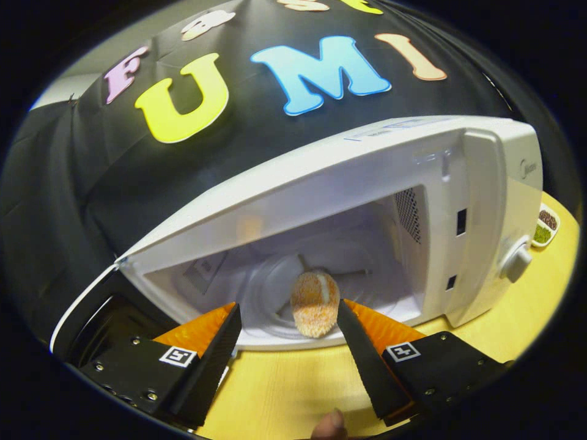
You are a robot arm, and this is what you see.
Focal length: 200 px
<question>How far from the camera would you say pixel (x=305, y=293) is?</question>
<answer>It's 22.7 cm away.</answer>
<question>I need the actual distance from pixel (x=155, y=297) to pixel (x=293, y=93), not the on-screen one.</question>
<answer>About 55.5 cm, straight-line.</answer>
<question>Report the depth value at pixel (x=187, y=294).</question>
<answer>20.4 cm, roughly.</answer>
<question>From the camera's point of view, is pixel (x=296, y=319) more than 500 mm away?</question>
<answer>no</answer>
